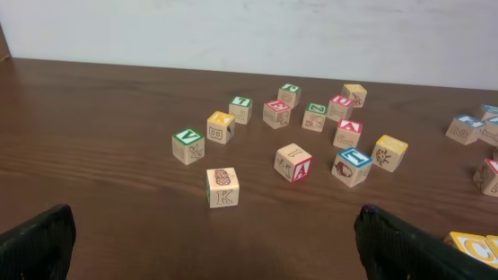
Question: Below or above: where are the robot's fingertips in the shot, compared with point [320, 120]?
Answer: below

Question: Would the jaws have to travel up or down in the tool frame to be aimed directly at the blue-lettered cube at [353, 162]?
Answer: down

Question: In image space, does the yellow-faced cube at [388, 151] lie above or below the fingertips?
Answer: above

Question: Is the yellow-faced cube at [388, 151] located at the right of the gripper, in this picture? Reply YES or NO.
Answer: YES

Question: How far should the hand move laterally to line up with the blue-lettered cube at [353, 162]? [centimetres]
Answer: right 15.9 cm

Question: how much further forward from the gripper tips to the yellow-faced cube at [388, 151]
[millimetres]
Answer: 230 mm

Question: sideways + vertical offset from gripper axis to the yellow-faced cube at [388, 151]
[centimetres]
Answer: right 21.6 cm, then down 11.9 cm

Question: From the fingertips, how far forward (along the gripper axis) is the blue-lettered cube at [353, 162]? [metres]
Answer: 0.203 m

